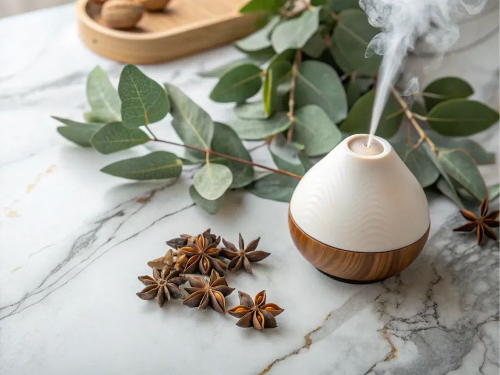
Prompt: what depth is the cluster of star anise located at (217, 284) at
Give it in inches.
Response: Approx. 20.9 inches.

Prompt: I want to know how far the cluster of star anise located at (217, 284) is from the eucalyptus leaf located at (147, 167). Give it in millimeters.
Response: Approx. 129 millimeters.

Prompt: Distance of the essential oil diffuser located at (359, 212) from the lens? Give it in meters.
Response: Approx. 0.496 meters.

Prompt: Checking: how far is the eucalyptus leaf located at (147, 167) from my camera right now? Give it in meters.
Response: Approx. 0.614 meters.

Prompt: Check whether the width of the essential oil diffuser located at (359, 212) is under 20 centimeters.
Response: Yes.

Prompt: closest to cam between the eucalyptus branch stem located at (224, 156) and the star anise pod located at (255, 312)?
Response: The star anise pod.

